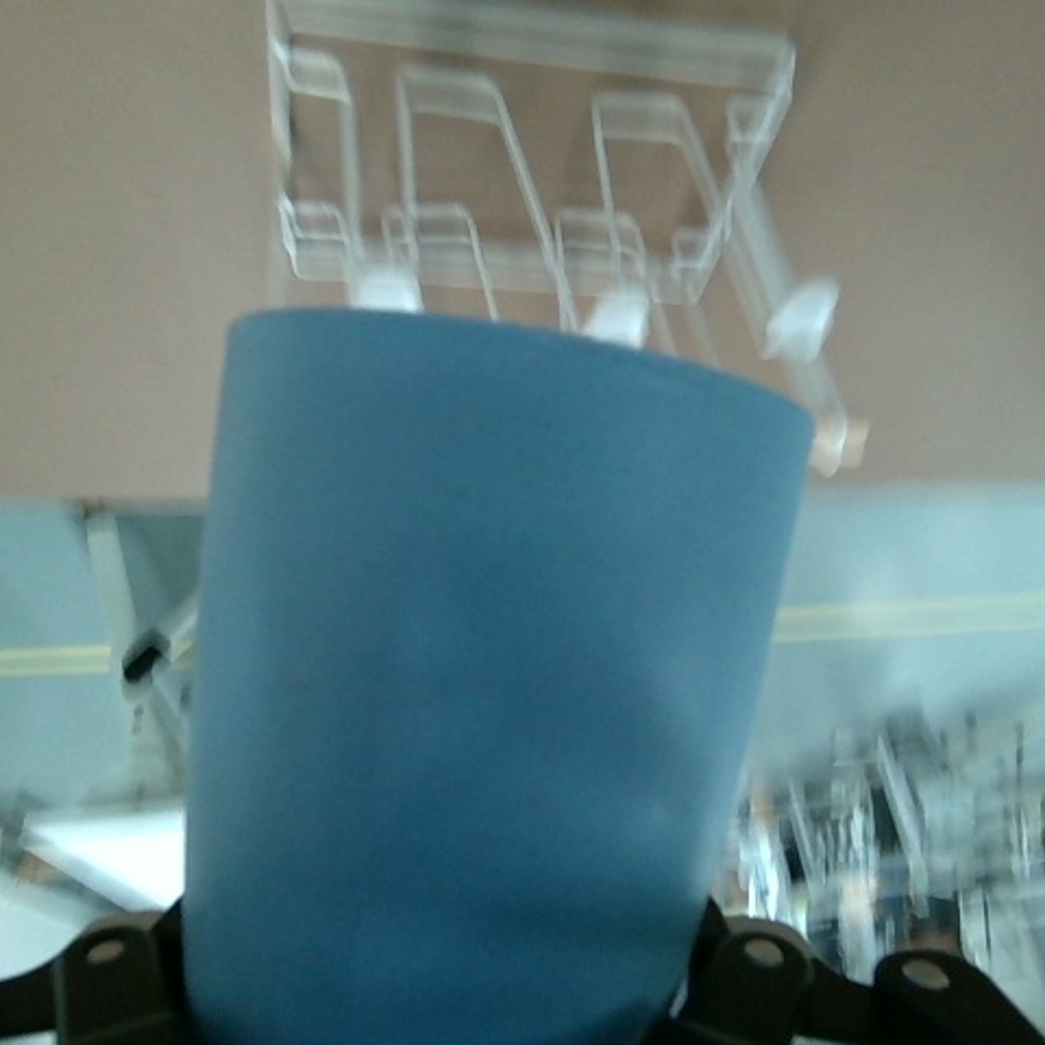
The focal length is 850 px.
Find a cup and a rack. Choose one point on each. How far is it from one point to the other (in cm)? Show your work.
Cup: pixel (486, 699), depth ≈ 8.1 cm
Rack: pixel (525, 199), depth ≈ 43.3 cm
Offset in the image plane ≈ 18.7 cm
Depth offset = 43.3 − 8.1 = 35.2 cm
Total distance = √(offset in the image plane² + depth offset²) = √(18.7² + 35.2²) = 39.9 cm
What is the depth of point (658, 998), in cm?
9.5
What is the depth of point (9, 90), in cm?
35.2
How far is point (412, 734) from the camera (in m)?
0.081
